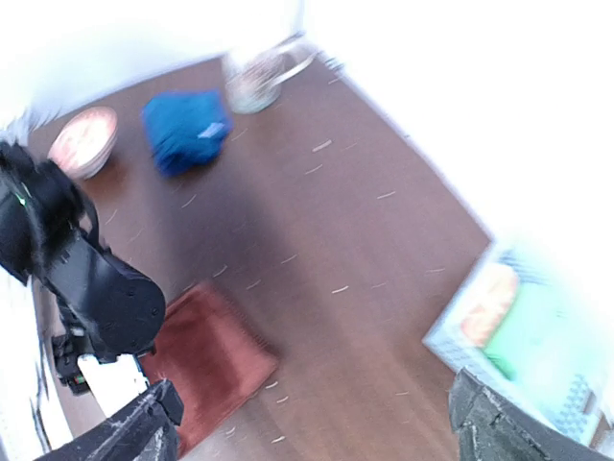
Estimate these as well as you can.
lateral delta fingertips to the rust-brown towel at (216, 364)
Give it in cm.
11.8 centimetres to the left
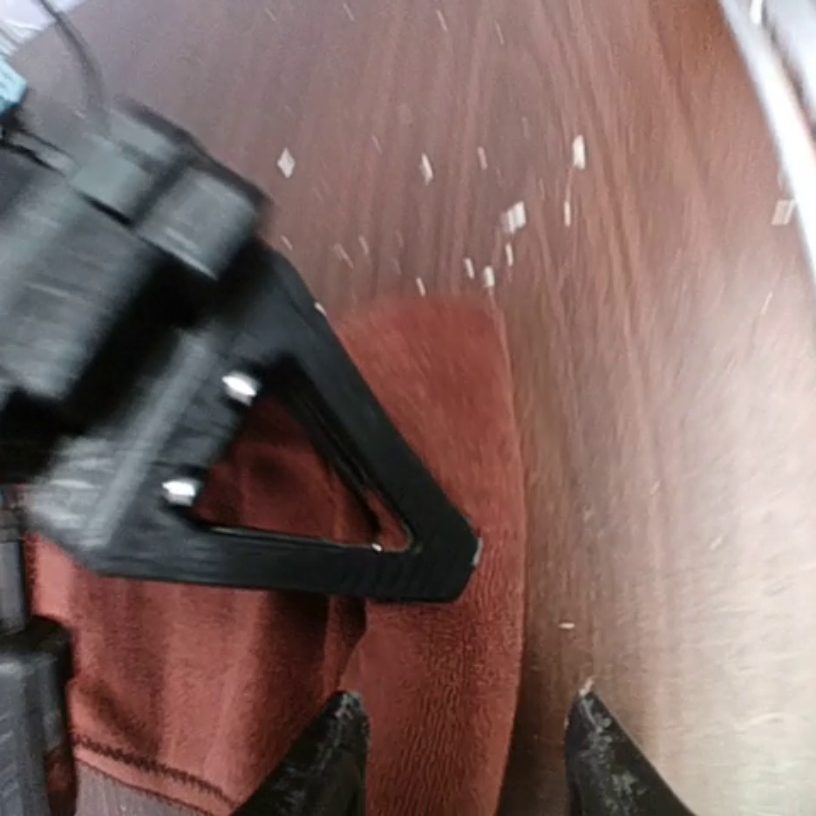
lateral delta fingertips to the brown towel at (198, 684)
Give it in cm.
8.4 centimetres to the left
